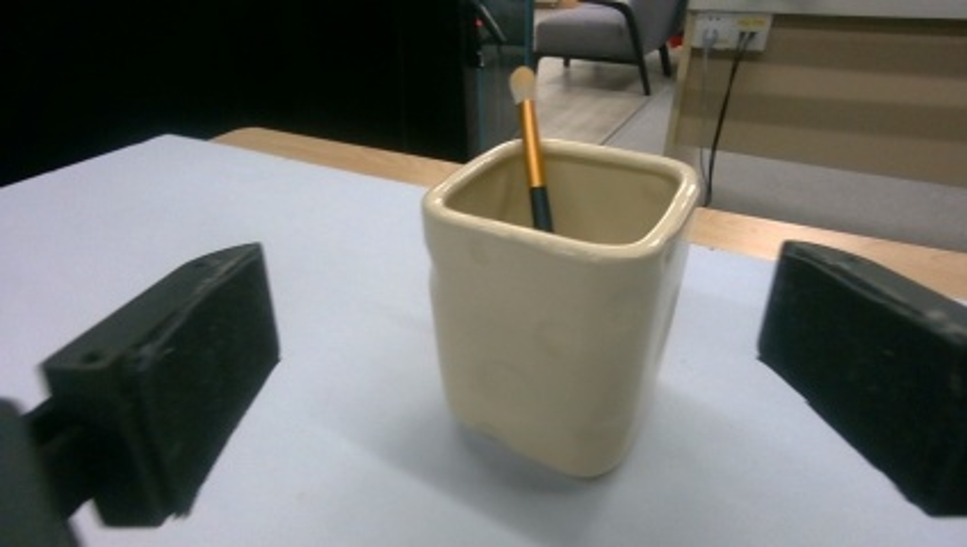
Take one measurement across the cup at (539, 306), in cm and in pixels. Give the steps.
Physical size ≈ 12.7 cm
Edges: (514, 449), (570, 142)
Apparent size = sqrt((570 - 514)^2 + (449 - 142)^2) = 312 px
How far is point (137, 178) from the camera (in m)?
0.47
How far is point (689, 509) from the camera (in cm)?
18.3
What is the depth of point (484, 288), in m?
0.16
